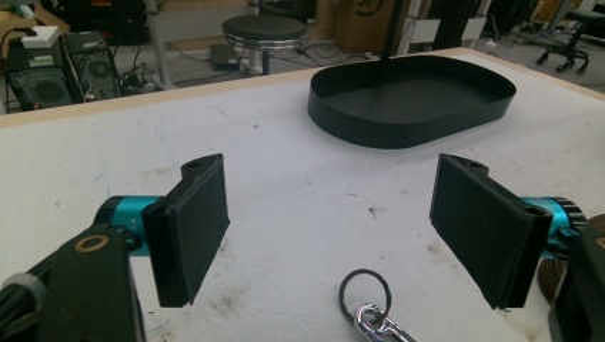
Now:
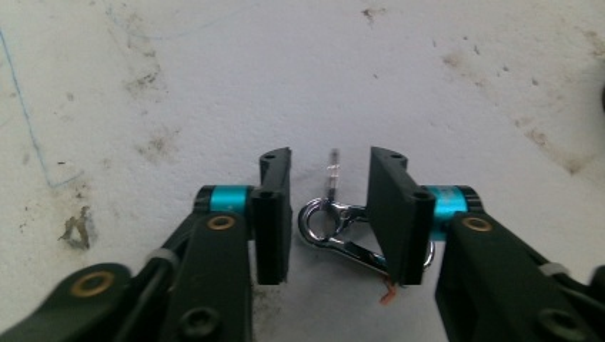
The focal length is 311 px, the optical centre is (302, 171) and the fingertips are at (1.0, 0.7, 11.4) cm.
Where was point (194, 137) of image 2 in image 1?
[255, 297]
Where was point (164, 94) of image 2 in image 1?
[231, 261]
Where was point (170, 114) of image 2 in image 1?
[236, 277]
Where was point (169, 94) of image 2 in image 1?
[235, 262]
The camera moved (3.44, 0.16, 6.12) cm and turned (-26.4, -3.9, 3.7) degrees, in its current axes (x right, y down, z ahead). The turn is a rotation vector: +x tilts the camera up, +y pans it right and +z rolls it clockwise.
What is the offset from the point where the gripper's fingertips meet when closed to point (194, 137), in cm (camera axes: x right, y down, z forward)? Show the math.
Match in image 1: (255, 297)
Lens distortion: small
Corrected for the turn = (255, 297) rotated by (26.4, 3.9, -3.7) degrees = (282, 149)
Shift in x = 282 - 194 = 88 px
Pixels from centre = 282 - 302 = -20 px
Depth = (focal length × move right - pixels from centre × move ahead) / shift = (311 × 3.44 - (-20) × 6.12) / 88 = (1069.84 - (-122.4)) / 88 = 1192.24 / 88 = 13.5 cm
Right of the camera = (x - centre x) × depth / focal length = (194 - 302) × 13.5 / 311 = -4.7 cm
Down from the camera = (y - centre y) × depth / focal length = (137 - 171) × 13.5 / 311 = -1.5 cm
Offset = (right, down, depth) - fingertips = (-4.7, -1.5, 13.5) - (1.0, 0.7, 11.4) = (-5.7, -2.2, 2.1) cm
Would the fingertips close on that exact spot? no
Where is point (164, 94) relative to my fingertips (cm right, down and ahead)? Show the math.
Match in image 1: (231, 261)
Lens distortion: small
Corrected for the turn = (231, 261) rotated by (26.4, 3.9, -3.7) degrees = (256, 118)
Shift in x = 256 - 164 = 92 px
Pixels from centre = 256 - 302 = -46 px
Depth = (focal length × move right - pixels from centre × move ahead) / shift = (311 × 3.44 - (-46) × 6.12) / 92 = (1069.84 - (-281.52)) / 92 = 1351.36 / 92 = 14.7 cm
Right of the camera = (x - centre x) × depth / focal length = (164 - 302) × 14.7 / 311 = -6.5 cm
Down from the camera = (y - centre y) × depth / focal length = (94 - 171) × 14.7 / 311 = -3.6 cm
Offset = (right, down, depth) - fingertips = (-6.5, -3.6, 14.7) - (1.0, 0.7, 11.4) = (-7.5, -4.3, 3.3) cm
Would the fingertips close on that exact spot? no
